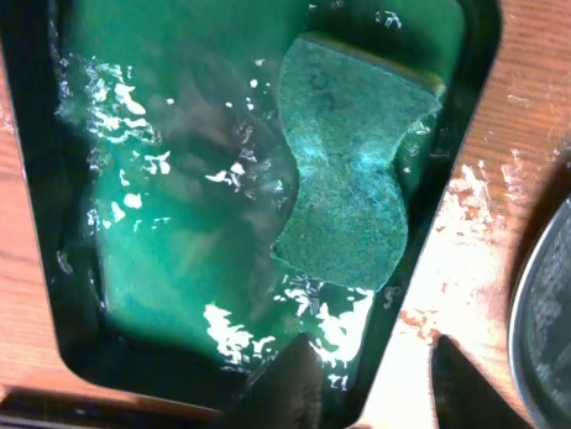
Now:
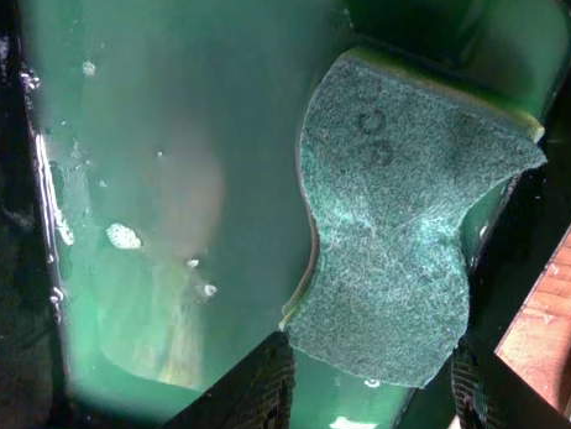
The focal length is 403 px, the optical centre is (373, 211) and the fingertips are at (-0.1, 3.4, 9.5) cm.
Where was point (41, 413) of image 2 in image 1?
[90, 329]
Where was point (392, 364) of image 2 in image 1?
[352, 271]
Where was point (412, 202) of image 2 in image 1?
[352, 138]
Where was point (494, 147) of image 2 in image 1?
[406, 97]
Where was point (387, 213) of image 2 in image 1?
[335, 147]
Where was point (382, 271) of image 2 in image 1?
[336, 192]
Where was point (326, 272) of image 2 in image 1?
[302, 198]
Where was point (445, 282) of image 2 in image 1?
[386, 203]
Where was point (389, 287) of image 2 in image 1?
[343, 205]
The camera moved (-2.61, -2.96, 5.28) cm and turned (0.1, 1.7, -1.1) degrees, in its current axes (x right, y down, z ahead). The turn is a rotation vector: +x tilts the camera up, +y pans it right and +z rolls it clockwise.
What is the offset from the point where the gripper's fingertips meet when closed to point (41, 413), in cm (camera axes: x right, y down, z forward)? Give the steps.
In image 1: (90, 329)
Lens distortion: small
Without the rotation = (90, 329) rotated by (-0.1, -1.7, 1.1) degrees = (69, 327)
Disparity in y = 327 - 413 = -86 px
Pixels from centre = 327 - 211 = 116 px
Depth = (focal length * move down - pixels from centre * move ahead) / disparity = (403 * (-2.96) - 116 * 5.28) / (-86) = (-1192.88 - 612.48) / (-86) = -1805.36 / (-86) = 21.0 cm
Right of the camera ~ -17.5 cm
Down from the camera ~ 10.7 cm
Offset = (right, down, depth) - fingertips = (-17.5, 10.7, 21.0) - (-0.1, 3.4, 9.5) = (-17.4, 7.3, 11.5) cm
If I closed now, would that point be between the fingertips? no
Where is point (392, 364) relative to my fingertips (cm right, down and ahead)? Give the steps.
In image 1: (352, 271)
Lens distortion: small
Without the rotation = (352, 271) rotated by (-0.1, -1.7, 1.1) degrees = (339, 271)
Disparity in y = 271 - 364 = -93 px
Pixels from centre = 271 - 211 = 60 px
Depth = (focal length * move down - pixels from centre * move ahead) / disparity = (403 * (-2.96) - 60 * 5.28) / (-93) = (-1192.88 - 316.8) / (-93) = -1509.68 / (-93) = 16.2 cm
Right of the camera = (x - centre x) * depth / focal length = (392 - 373) * 16.2 / 403 = 0.8 cm
Down from the camera = (y - centre y) * depth / focal length = (364 - 211) * 16.2 / 403 = 6.2 cm
Offset = (right, down, depth) - fingertips = (0.8, 6.2, 16.2) - (-0.1, 3.4, 9.5) = (0.9, 2.8, 6.7) cm
If I closed now, would that point be between the fingertips? no
